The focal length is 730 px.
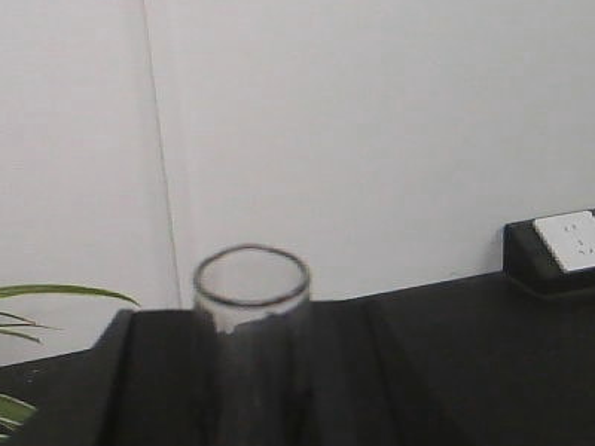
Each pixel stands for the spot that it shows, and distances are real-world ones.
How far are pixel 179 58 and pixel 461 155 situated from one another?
38.8 centimetres

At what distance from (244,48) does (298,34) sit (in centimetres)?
6.6

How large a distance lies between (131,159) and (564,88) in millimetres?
565

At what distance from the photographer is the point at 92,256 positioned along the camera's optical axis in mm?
853

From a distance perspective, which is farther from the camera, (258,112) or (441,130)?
(441,130)

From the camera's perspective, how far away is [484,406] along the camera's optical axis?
748 mm

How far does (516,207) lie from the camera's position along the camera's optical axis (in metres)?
1.012

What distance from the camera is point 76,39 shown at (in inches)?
30.38

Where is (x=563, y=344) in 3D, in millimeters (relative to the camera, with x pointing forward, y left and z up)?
(847, -291, -132)

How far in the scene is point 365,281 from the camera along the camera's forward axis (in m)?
0.978

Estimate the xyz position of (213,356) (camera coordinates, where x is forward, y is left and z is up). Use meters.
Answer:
(0.100, 0.011, -0.018)

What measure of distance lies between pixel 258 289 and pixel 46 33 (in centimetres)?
73.8

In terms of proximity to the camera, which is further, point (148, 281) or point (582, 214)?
point (582, 214)

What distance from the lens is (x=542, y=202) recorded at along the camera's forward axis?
3.349ft

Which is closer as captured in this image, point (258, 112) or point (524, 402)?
point (524, 402)

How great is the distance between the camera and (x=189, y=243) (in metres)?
0.885

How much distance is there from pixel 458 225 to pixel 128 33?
49.6 centimetres

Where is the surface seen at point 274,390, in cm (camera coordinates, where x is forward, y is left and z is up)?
(10.0, 0.3, -2.2)

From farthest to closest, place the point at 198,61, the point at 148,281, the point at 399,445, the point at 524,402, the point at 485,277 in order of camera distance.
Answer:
the point at 485,277 → the point at 148,281 → the point at 198,61 → the point at 524,402 → the point at 399,445

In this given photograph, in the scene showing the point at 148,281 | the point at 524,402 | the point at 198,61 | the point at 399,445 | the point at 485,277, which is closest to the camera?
the point at 399,445

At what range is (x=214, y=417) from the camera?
9.7cm

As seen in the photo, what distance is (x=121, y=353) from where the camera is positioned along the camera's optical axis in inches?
3.98
